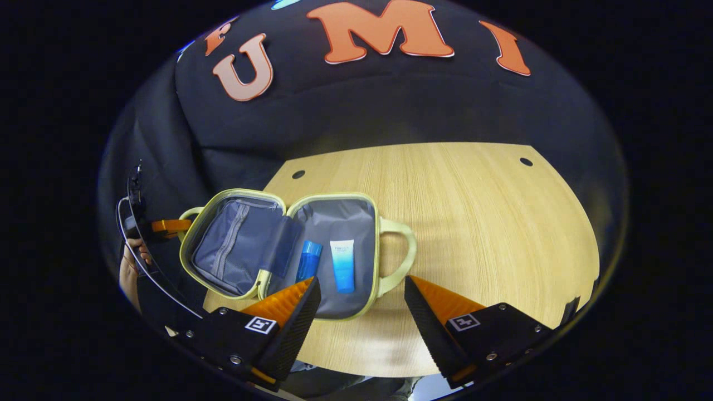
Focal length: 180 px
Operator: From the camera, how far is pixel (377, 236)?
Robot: roughly 0.292m
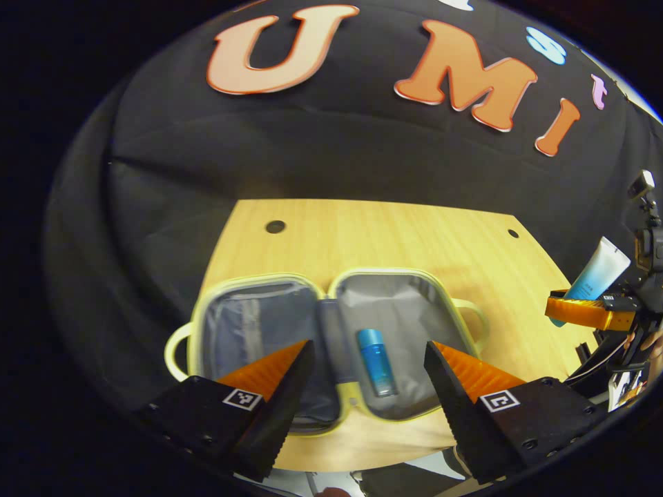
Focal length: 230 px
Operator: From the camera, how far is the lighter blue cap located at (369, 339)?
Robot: roughly 0.323m
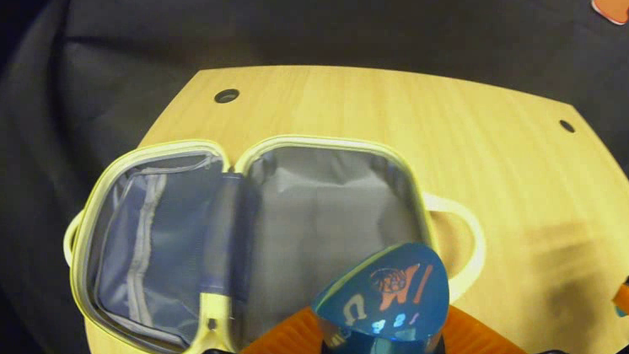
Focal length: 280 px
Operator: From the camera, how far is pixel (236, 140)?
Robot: roughly 0.457m
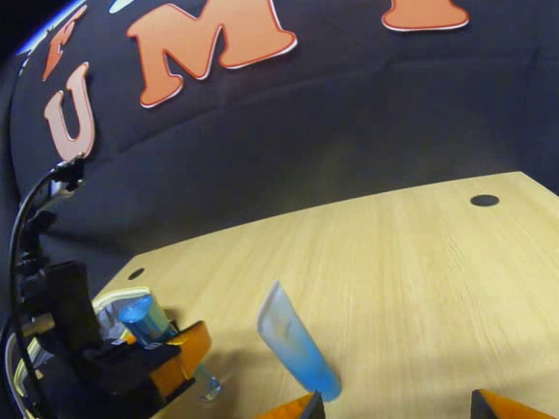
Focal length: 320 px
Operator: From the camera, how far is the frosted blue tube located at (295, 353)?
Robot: roughly 0.198m
